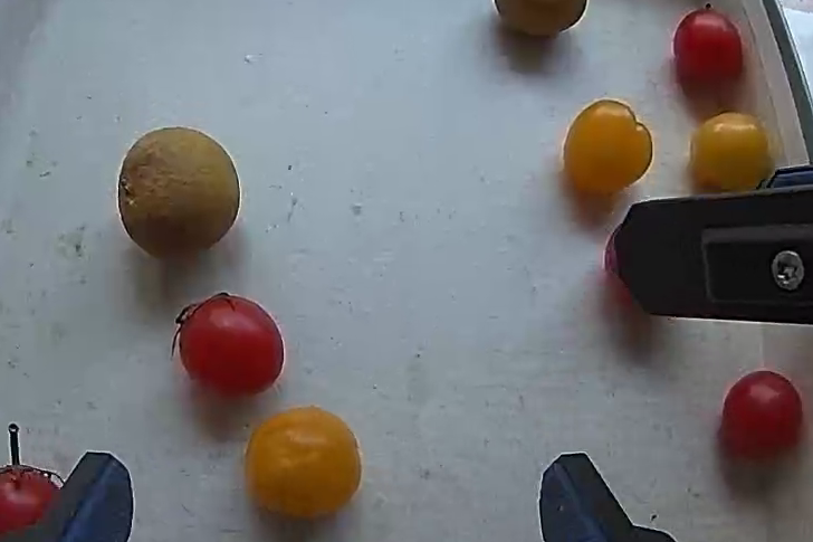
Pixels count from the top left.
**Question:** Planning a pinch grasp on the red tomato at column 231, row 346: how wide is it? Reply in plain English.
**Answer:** It's about 2.1 cm across.

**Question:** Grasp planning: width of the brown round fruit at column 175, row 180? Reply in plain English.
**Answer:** The brown round fruit at column 175, row 180: about 2.5 cm.

